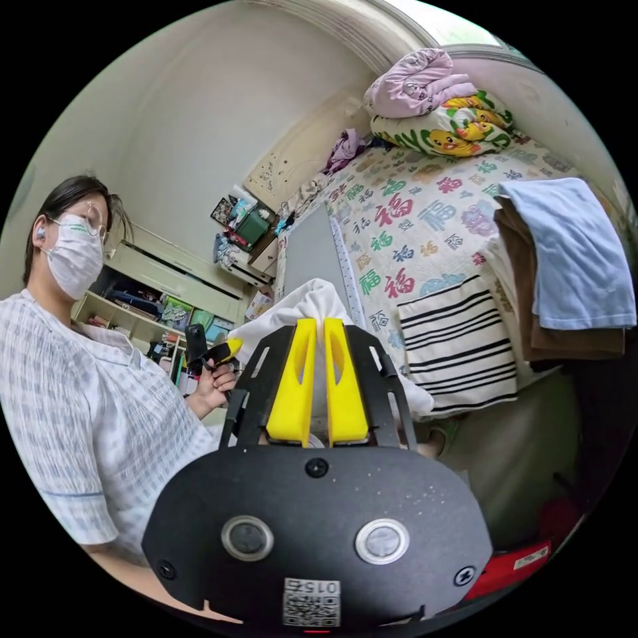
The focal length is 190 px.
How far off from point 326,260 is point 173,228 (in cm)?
253.2

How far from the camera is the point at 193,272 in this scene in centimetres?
228.1

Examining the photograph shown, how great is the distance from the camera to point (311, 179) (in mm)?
1472

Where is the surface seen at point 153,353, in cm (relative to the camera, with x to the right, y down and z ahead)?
(-203.2, 36.4, 177.7)

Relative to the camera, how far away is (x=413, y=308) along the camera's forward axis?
0.513 metres

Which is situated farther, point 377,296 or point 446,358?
point 377,296

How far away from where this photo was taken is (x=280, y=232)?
1.657m

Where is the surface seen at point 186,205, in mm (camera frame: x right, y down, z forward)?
(-1694, -1529, 1770)

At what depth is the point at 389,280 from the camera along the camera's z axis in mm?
636

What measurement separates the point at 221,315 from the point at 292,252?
1652 millimetres

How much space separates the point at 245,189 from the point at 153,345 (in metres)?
2.249

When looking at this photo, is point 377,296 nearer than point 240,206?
Yes

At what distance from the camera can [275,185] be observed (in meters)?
1.667

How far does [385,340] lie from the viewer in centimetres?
56.6

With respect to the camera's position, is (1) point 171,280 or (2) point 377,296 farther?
(1) point 171,280

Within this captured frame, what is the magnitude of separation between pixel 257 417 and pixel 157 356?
2599mm

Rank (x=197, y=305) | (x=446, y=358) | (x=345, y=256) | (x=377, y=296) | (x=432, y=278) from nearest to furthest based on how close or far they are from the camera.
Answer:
(x=446, y=358), (x=432, y=278), (x=377, y=296), (x=345, y=256), (x=197, y=305)

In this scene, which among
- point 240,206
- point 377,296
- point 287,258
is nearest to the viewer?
point 377,296

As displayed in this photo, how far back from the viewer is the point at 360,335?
10.1 centimetres

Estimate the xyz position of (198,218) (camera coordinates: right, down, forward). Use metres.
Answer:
(-1.589, -1.401, 1.963)

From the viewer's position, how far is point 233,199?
1770mm

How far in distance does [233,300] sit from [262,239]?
3.649ft

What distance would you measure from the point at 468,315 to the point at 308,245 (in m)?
1.022
